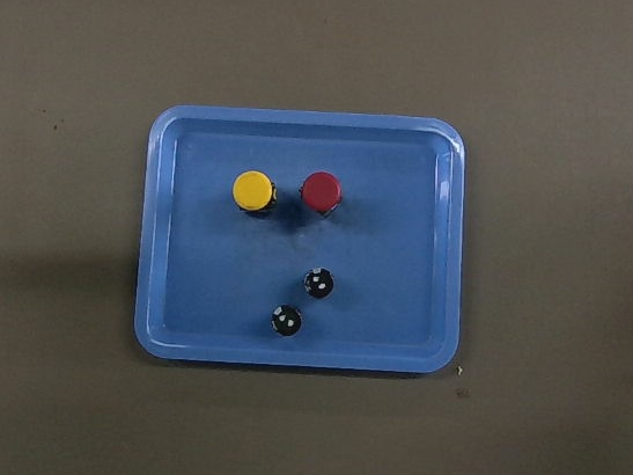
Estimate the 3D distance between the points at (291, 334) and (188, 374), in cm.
12.8
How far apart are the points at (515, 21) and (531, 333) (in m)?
0.341
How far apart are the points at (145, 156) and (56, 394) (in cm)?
26.7
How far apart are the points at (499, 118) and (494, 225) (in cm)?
11.8
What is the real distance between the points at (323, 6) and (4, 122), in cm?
37.3
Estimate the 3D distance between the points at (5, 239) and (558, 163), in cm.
60.1
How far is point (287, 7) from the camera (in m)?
0.883
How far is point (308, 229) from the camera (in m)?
0.849
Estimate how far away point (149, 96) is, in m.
0.876
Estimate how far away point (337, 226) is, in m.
0.848
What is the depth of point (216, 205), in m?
0.851
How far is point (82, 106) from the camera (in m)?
0.873
